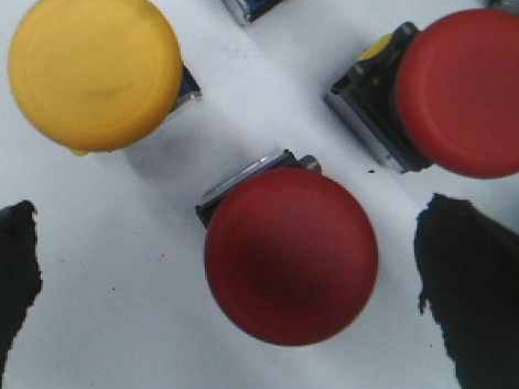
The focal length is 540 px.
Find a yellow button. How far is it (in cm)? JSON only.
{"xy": [95, 66], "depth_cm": 11.7}
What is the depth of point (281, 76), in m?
0.194
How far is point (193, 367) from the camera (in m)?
0.188
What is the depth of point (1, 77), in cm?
19.0
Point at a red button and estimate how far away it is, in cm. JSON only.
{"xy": [291, 255], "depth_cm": 11.7}
